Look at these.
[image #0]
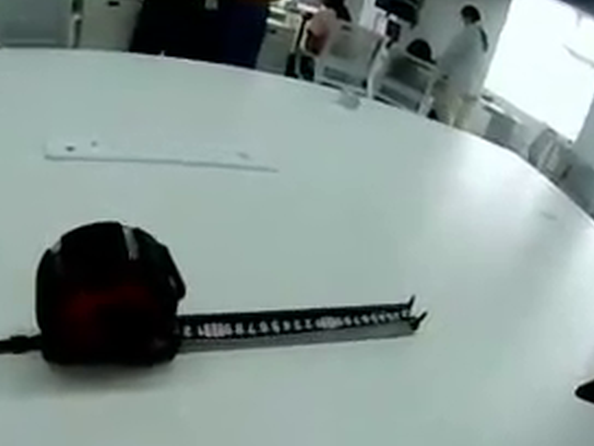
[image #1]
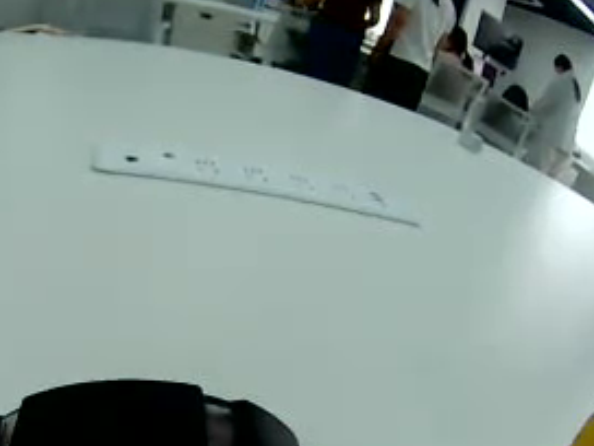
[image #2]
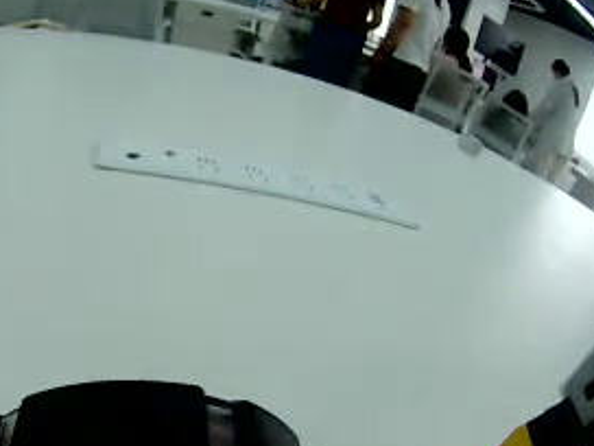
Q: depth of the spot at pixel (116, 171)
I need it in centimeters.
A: Around 32.0 cm.
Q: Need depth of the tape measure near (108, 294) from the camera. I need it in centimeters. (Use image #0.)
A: Around 23.1 cm.
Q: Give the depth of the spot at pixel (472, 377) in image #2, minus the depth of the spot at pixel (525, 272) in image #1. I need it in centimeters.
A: -19.2 cm.
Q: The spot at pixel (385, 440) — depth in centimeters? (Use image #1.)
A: Around 19.8 cm.
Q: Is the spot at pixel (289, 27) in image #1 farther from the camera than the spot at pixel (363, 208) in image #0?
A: Yes.
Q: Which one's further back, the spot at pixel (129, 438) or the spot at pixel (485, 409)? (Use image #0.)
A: The spot at pixel (485, 409).
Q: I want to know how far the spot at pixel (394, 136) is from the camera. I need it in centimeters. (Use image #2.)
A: Around 75.2 cm.
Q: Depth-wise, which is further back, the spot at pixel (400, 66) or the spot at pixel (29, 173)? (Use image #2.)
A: The spot at pixel (400, 66).
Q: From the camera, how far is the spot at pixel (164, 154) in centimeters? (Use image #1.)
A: Around 37.6 cm.
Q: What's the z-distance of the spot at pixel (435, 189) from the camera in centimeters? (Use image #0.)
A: Around 83.4 cm.
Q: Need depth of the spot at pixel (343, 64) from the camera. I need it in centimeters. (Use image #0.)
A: Around 361.2 cm.
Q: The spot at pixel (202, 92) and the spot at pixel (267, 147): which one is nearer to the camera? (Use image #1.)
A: The spot at pixel (267, 147).
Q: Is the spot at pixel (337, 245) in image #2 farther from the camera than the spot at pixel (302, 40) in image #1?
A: No.
